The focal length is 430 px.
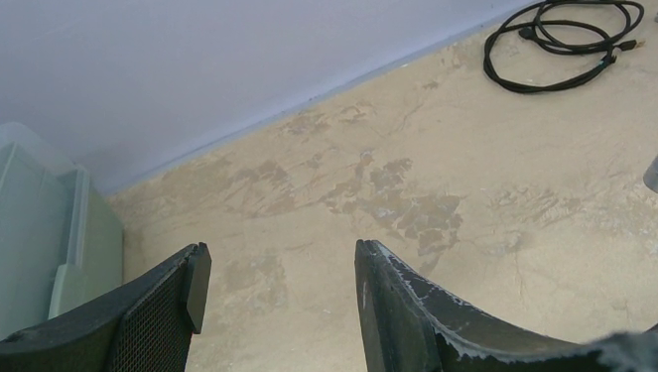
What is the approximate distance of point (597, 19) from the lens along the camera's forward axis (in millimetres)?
660

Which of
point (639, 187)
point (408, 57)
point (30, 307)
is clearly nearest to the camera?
point (30, 307)

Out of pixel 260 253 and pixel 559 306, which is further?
pixel 260 253

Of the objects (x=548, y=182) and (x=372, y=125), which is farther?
(x=372, y=125)

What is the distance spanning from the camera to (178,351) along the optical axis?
10.7cm

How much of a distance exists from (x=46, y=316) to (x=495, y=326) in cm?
42.2

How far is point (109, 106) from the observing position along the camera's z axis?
0.593 metres

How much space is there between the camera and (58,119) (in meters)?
0.575

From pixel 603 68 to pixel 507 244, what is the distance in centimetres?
31.2

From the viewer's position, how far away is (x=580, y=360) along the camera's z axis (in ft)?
0.128

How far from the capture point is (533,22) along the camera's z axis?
675 mm

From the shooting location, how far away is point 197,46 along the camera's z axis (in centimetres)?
58.5

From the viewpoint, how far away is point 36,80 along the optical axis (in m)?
0.531

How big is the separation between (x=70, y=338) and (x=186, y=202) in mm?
565

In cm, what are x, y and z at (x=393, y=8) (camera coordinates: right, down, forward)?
(9.9, -27.6, 66.1)

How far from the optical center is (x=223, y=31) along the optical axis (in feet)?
1.919

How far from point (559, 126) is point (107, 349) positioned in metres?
0.597

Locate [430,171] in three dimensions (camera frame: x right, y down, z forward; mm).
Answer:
(128, -19, 553)

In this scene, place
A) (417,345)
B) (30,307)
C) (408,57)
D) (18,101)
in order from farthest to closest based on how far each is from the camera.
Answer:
(408,57) > (18,101) > (30,307) > (417,345)

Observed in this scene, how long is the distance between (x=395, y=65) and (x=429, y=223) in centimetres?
30.8

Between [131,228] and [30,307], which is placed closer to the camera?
[30,307]

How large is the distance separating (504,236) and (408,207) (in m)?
0.111

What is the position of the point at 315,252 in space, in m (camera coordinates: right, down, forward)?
(-0.018, 0.079, 0.511)
